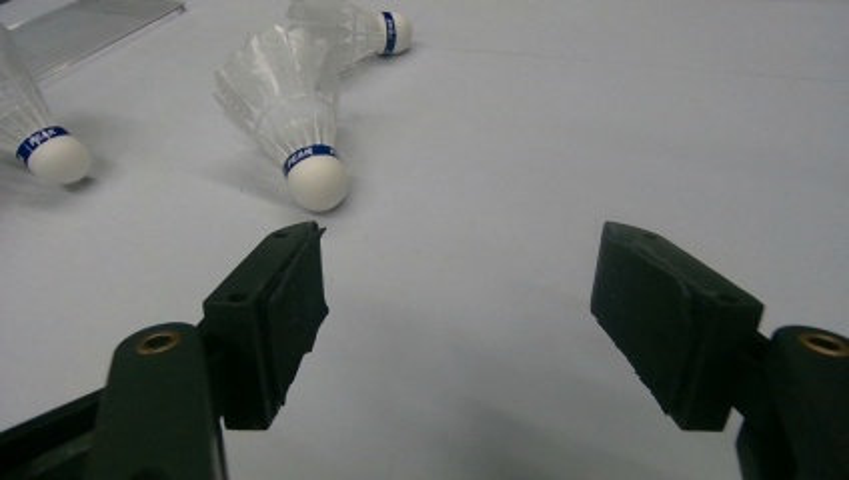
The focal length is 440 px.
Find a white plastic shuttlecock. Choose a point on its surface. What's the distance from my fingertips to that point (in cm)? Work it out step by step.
Where the fingertips would meet: at (458, 265), depth ≈ 11.2 cm
White plastic shuttlecock: at (279, 75), depth ≈ 19.1 cm
Forward = object depth − fingertip depth = 19.1 − 11.2 = 7.9 cm
Right of the fingertips ≈ -7.2 cm
Down from the fingertips ≈ -7.9 cm
Total distance = √(forward² + right² + down²) = √(7.9² + (-7.2)² + (-7.9)²) = 13.3 cm
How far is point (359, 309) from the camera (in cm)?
15.9
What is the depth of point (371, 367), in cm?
14.3
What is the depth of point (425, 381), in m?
0.138
